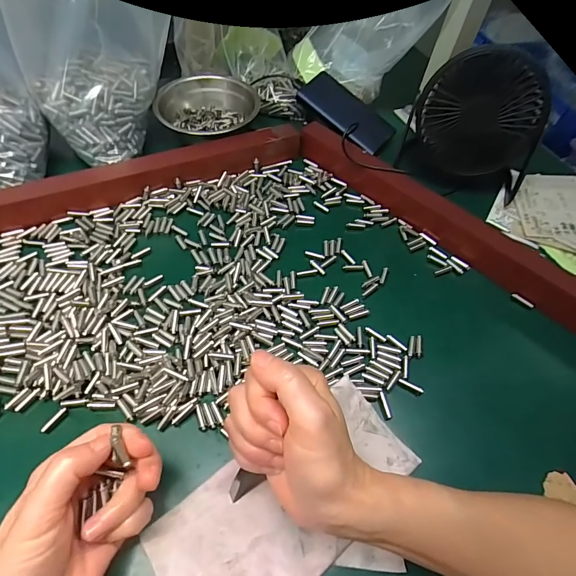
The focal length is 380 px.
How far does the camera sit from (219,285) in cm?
36.1

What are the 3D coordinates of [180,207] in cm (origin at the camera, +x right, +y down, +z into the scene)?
(-11.9, -8.9, 41.8)

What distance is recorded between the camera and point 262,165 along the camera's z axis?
0.457 meters

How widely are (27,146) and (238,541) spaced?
0.429m

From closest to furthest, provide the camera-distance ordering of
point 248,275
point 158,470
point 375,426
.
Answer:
point 158,470, point 375,426, point 248,275

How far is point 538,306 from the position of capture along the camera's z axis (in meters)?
0.352

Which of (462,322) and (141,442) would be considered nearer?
(141,442)

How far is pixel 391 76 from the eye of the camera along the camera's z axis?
0.529 metres

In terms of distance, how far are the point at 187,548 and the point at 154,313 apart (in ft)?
0.608

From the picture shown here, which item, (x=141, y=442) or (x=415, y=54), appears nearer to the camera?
(x=141, y=442)

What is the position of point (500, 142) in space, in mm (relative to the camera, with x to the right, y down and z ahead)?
(241, -165, 429)

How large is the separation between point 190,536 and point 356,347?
18.6 centimetres

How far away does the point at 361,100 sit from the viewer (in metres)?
0.514

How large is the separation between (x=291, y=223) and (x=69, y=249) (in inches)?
9.02

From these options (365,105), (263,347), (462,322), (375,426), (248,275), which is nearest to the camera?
(375,426)

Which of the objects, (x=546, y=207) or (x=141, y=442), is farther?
(x=546, y=207)

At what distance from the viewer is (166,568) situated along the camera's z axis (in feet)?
0.781

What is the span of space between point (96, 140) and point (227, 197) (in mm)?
154

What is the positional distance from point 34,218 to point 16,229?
0.020 meters

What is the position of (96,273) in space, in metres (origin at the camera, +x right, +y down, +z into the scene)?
(-0.183, -0.014, 0.361)

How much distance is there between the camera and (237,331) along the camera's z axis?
0.335 metres

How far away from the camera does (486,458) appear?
0.535 m

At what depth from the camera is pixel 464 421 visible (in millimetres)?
542
